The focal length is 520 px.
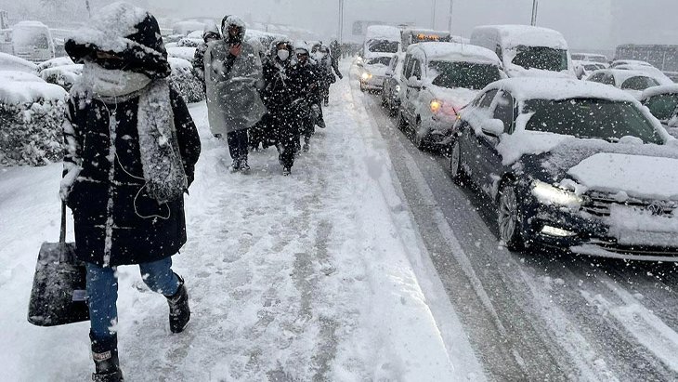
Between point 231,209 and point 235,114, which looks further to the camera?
point 235,114

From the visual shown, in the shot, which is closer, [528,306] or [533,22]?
[528,306]

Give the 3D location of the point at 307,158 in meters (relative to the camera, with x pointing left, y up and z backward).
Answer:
(0.52, 0.55, -8.74)

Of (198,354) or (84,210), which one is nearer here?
(84,210)

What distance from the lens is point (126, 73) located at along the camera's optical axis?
7.86 feet

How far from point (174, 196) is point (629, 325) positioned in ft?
10.6

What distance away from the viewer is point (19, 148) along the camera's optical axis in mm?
7277

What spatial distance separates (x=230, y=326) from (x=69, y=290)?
3.57 feet

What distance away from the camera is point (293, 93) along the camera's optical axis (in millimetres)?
7516

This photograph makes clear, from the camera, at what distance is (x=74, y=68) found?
32.0 feet

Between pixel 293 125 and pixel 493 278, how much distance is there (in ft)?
12.8

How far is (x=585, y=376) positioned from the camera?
10.2 feet

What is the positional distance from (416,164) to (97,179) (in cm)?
669

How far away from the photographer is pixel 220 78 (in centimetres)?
695

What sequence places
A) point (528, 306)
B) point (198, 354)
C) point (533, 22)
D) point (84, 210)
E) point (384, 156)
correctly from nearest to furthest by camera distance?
point (84, 210) → point (198, 354) → point (528, 306) → point (384, 156) → point (533, 22)

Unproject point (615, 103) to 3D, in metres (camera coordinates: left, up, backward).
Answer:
(-3.17, 1.00, -5.95)

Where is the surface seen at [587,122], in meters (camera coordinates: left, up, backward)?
(-2.70, 0.75, -5.64)

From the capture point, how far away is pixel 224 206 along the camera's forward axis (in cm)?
591

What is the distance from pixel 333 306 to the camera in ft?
12.4

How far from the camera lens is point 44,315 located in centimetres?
268

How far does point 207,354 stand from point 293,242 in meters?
1.93

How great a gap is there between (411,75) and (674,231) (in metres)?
7.88

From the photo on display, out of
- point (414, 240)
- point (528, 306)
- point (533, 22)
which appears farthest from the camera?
point (533, 22)
